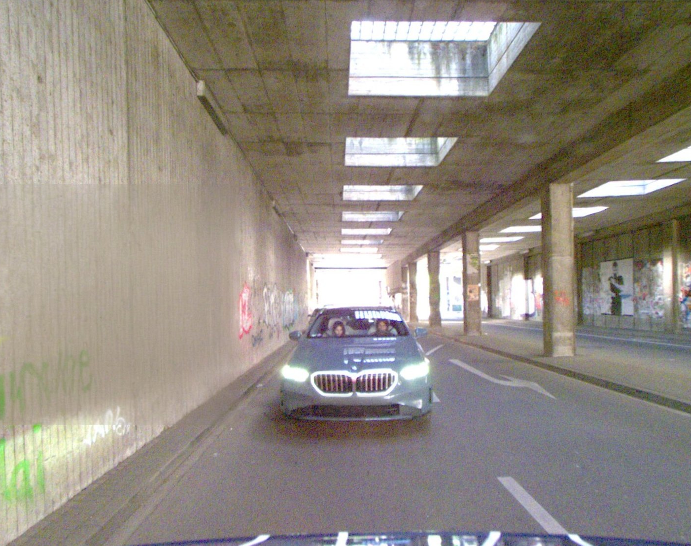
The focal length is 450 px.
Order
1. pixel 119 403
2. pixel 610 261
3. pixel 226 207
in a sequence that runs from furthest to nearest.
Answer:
pixel 610 261 → pixel 226 207 → pixel 119 403

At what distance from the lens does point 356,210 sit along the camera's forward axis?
52.6 feet

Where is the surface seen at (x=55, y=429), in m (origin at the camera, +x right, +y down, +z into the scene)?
(-2.16, 1.16, 3.23)

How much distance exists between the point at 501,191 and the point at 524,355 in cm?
483

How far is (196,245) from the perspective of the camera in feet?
22.0

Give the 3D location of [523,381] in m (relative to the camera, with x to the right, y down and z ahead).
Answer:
(3.50, 2.16, 8.72)

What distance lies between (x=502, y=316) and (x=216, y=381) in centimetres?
3311

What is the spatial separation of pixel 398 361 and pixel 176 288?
3037 mm

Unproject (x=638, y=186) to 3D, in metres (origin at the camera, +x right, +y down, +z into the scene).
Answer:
(9.64, -2.80, 15.14)

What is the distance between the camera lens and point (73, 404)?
11.4 feet

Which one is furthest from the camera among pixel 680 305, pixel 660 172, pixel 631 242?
pixel 631 242

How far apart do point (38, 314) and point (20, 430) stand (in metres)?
0.80

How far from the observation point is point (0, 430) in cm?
272

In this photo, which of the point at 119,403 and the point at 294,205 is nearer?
the point at 119,403

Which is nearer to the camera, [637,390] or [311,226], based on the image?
[637,390]

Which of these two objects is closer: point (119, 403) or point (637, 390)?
point (119, 403)

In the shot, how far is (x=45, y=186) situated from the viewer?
130 inches

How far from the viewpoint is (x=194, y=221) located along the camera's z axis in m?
6.79

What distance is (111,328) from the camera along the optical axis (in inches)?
163

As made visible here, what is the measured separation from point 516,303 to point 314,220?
2203 cm

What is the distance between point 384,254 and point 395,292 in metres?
9.33

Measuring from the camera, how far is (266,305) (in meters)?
13.0

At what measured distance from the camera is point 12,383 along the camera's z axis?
2.84 meters
